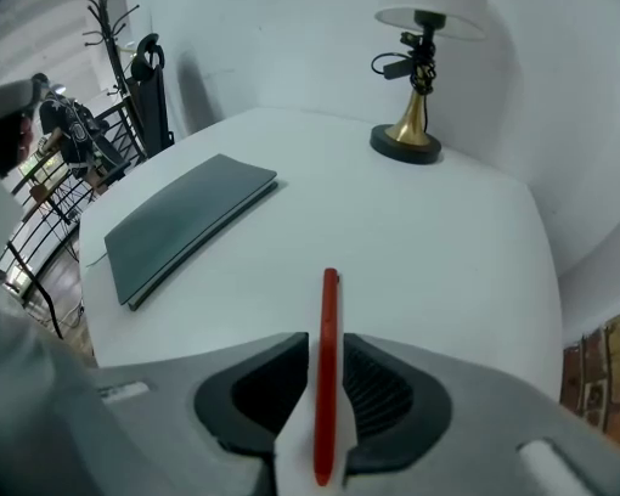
What is the true 3D distance from the red pen at (328, 342) to the white desk at (447, 255)? Give it in centimeters.
I get 14.4 centimetres.
What is the true 3D distance from the surface at (209, 215) to the surface at (237, 296)? Give it in centimeters.
I get 10.3 centimetres.
What is the true 3D distance from the surface at (321, 169) to the surface at (210, 236)? Give it in centimeters.
I get 17.6 centimetres.
What is the true 3D distance from the surface at (189, 203) to the surface at (406, 368)? Give it in centimeters.
I get 26.9 centimetres.
